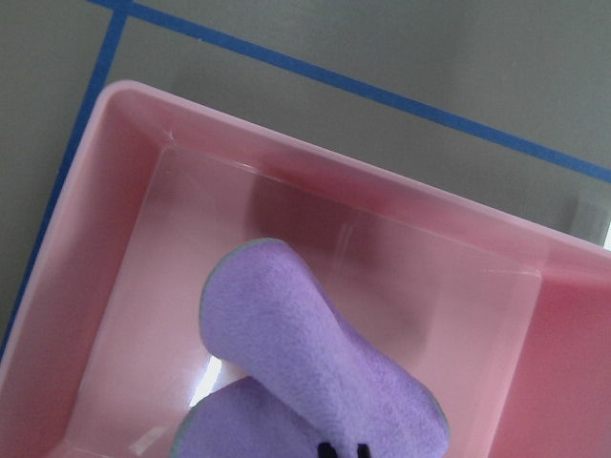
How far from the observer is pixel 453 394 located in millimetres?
334

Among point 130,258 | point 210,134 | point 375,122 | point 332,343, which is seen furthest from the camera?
point 375,122

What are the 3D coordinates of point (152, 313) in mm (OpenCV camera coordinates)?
(-108, 60, 309)

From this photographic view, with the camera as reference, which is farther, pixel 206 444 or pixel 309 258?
pixel 309 258

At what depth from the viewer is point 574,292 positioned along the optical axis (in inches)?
12.29

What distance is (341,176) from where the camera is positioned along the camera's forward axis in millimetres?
251

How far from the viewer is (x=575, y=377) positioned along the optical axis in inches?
11.49

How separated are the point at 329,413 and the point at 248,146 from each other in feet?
0.490

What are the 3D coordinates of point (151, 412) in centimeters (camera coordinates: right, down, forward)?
(-10.9, 13.0, 30.9)

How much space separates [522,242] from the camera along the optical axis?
27.6 centimetres

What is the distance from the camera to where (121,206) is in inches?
10.73

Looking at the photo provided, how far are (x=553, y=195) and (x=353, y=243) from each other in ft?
0.540

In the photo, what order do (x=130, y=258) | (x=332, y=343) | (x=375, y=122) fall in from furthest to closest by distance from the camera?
(x=375, y=122)
(x=130, y=258)
(x=332, y=343)

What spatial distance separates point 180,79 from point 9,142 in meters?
0.125

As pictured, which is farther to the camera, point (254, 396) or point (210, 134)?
point (210, 134)

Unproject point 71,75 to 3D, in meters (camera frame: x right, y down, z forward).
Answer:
(-0.164, -0.106, 0.306)

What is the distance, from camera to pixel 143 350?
1.010ft

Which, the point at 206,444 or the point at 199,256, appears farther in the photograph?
the point at 199,256

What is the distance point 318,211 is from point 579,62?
0.789ft

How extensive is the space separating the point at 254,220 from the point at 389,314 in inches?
4.78

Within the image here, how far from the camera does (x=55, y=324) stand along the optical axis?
23.6 cm

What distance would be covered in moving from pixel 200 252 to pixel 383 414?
0.178 m

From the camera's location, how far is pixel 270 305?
7.57 inches
